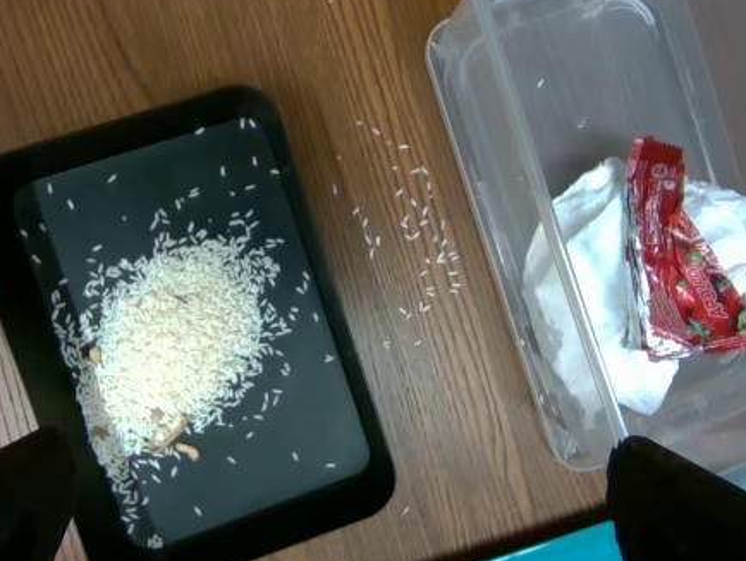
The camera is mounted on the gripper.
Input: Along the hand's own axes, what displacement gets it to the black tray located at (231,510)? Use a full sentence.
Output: My fingers reach the black tray once I move 75 millimeters left, 235 millimeters down and 186 millimeters forward.
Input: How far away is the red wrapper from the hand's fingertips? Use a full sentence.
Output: The gap from the gripper tips to the red wrapper is around 314 millimeters.
